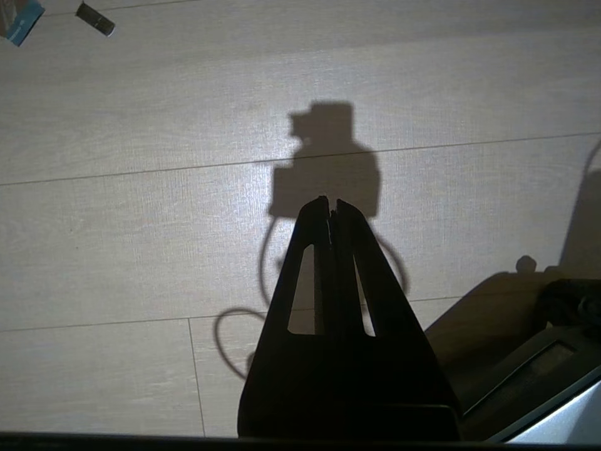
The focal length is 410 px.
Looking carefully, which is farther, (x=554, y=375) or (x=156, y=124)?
(x=156, y=124)

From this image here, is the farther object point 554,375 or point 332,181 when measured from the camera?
point 332,181

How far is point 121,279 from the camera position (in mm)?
549

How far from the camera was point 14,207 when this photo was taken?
0.535 meters

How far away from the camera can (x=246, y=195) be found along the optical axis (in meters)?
0.530

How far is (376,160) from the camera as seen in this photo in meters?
0.523

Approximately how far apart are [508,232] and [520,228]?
0.017m

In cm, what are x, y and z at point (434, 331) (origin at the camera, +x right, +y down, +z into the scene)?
(18.2, 14.4, 55.5)

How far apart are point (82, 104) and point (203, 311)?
310mm

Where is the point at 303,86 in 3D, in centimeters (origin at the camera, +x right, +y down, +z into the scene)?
(0.4, -17.3, 50.9)

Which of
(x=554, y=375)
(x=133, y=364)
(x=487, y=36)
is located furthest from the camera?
(x=133, y=364)

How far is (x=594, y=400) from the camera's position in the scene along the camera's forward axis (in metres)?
0.325

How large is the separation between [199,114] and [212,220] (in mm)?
136

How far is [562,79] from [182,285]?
1.811 ft

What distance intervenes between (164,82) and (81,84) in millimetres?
107

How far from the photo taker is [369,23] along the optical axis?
49.8 centimetres

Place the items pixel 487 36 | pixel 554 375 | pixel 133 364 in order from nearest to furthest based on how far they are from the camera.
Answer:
pixel 554 375 → pixel 487 36 → pixel 133 364

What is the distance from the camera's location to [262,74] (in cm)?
50.7

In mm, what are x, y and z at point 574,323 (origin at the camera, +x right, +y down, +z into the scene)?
(310, 111, 461)

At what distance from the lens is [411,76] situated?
0.507 metres

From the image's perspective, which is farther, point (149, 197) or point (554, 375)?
point (149, 197)

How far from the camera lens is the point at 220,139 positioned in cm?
51.9

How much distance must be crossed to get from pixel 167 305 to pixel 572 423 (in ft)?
1.521
